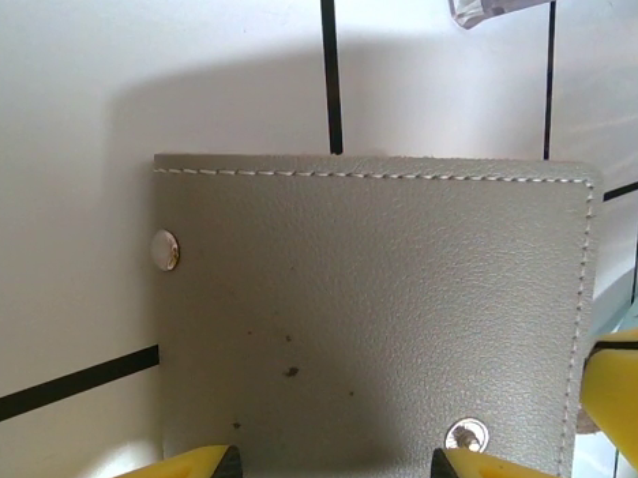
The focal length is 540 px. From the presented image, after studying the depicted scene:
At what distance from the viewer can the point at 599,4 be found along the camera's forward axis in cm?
20.0

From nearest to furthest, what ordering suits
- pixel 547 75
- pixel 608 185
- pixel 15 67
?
pixel 15 67 < pixel 547 75 < pixel 608 185

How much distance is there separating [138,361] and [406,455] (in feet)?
0.17

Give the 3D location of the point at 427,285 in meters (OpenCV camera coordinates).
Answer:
(0.019, 0.008, 0.093)

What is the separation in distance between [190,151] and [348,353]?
0.05 meters

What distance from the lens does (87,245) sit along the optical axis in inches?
3.57

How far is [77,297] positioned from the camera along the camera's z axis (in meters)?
0.09

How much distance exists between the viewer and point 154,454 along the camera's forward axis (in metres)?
0.10

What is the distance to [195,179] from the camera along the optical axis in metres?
0.09

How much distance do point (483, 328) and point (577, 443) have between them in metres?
0.20

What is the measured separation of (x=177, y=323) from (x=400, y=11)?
9.1cm

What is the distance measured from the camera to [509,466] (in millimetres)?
78

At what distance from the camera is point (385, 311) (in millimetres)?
94

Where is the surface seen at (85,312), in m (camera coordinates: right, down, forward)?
(-0.040, 0.013, 0.091)

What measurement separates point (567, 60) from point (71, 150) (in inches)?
6.69

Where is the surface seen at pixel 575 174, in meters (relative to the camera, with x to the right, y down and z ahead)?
(0.045, -0.011, 0.094)

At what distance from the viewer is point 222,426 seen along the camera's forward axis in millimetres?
95

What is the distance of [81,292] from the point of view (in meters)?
0.09

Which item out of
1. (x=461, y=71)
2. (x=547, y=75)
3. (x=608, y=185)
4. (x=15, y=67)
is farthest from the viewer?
(x=608, y=185)

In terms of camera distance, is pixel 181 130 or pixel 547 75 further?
pixel 547 75

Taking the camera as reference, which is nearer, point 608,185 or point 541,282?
point 541,282

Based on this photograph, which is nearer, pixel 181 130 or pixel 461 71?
pixel 181 130

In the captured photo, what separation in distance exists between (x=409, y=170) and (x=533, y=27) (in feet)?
0.37
